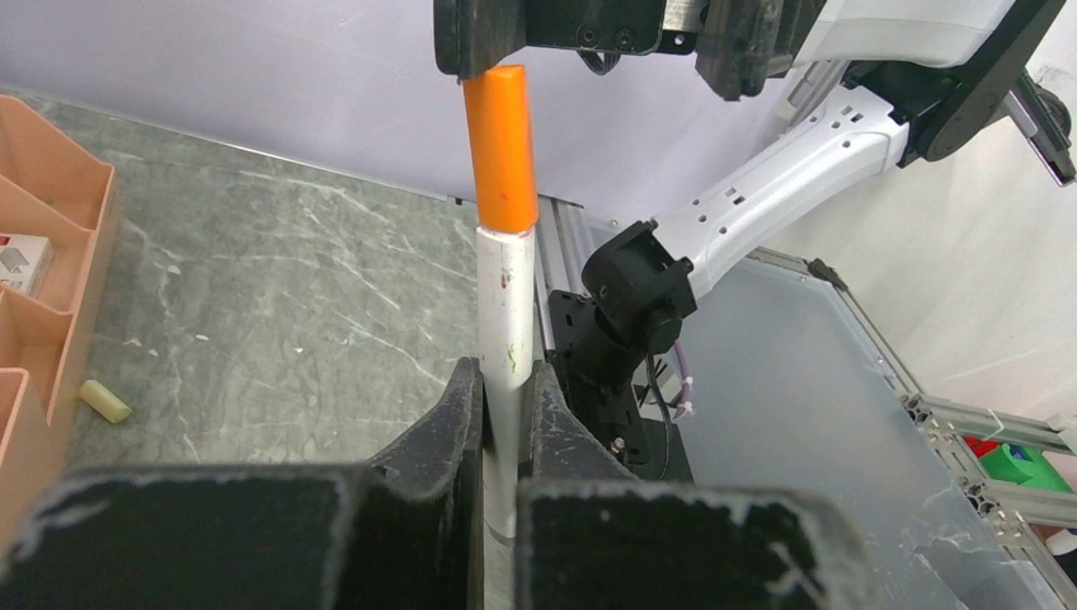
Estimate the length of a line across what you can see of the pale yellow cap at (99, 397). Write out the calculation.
Physical size ≈ 3.4 cm
Endpoints: (83, 385), (125, 419)
Size in pixels = √((125 - 83)² + (419 - 385)²) = 54 px
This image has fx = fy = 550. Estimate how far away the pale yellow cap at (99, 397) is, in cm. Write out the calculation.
Depth = focal length × physical size / size in pixels = 550 × 3.4 / 54 = 34.6 cm
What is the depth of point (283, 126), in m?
0.62
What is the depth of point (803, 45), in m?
0.26
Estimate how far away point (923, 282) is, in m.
1.24
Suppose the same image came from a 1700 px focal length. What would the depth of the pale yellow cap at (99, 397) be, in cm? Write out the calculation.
Depth = focal length × physical size / size in pixels = 1700 × 3.4 / 54 = 107.0 cm
